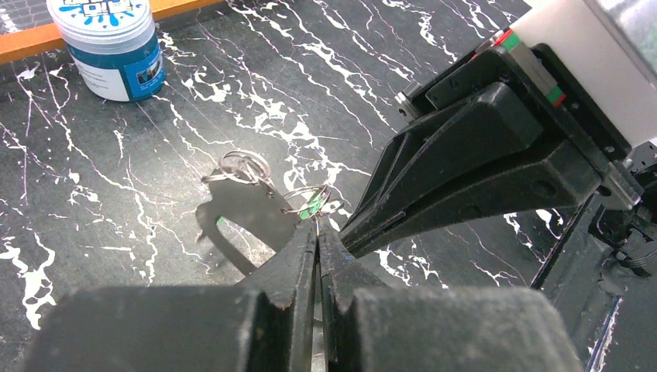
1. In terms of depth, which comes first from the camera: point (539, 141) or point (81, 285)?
point (539, 141)
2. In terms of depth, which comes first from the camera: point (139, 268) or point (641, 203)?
point (139, 268)
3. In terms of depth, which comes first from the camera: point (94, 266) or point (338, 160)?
point (94, 266)
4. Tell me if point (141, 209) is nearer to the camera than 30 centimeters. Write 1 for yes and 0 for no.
1
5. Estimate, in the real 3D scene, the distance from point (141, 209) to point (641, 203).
49.6 centimeters
